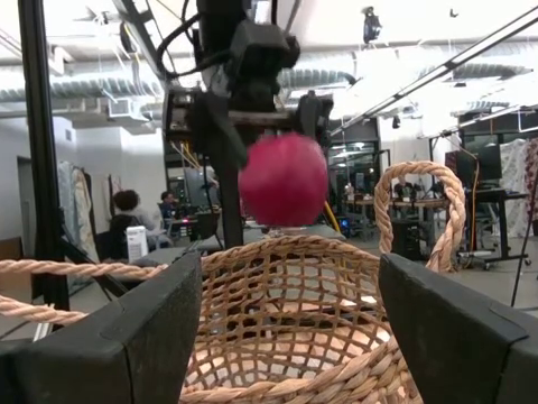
Q1. Find: distance between gripper tips and the pomegranate seen at (286,181).
A1. 20.2 cm

